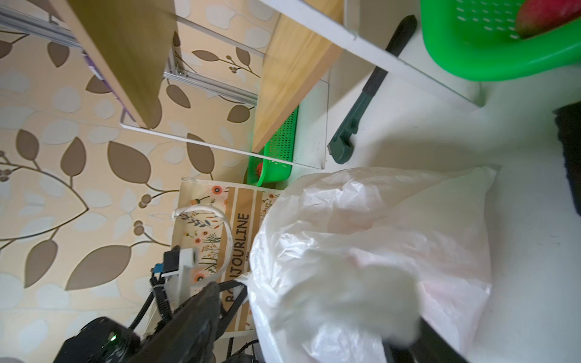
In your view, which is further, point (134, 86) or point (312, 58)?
point (134, 86)

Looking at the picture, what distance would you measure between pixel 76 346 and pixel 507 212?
0.463 metres

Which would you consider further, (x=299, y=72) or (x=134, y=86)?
(x=134, y=86)

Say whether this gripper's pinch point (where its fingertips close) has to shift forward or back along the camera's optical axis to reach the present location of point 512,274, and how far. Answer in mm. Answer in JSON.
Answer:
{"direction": "forward", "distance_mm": 62}

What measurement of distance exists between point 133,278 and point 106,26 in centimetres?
68.1

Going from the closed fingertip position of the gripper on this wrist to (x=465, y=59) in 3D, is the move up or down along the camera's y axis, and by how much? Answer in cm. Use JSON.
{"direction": "up", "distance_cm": 11.6}

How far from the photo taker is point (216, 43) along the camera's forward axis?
2.035 feet

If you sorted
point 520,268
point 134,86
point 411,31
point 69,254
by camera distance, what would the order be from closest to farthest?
point 520,268
point 134,86
point 411,31
point 69,254

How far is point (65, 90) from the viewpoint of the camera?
0.622m

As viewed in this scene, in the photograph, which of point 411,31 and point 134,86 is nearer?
point 134,86

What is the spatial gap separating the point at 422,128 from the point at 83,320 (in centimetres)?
89.5

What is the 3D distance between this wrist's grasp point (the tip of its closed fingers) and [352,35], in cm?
14.0

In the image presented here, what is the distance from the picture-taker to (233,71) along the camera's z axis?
28.73 inches

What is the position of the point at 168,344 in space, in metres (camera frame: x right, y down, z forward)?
(-0.040, 0.049, 0.063)

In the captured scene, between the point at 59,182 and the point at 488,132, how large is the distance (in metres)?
0.939

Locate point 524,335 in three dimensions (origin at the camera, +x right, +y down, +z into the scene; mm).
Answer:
(162, 107, 146)

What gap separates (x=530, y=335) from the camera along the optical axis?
0.143 meters

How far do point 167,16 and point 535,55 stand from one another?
427mm

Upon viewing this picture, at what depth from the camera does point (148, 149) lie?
2.239 ft

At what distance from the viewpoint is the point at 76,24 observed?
14.1cm

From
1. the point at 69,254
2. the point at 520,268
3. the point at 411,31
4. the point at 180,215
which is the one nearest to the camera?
the point at 520,268

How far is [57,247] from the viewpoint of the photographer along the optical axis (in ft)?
1.817

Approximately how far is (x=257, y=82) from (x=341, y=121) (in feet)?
1.623

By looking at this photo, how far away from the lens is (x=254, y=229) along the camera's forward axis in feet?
1.851

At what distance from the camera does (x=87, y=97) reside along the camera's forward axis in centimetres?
64.0

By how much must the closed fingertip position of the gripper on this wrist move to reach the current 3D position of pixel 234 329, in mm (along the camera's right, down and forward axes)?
(-158, 308, 412)

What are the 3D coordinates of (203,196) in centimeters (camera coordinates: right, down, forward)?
(-26.1, 5.3, 56.0)
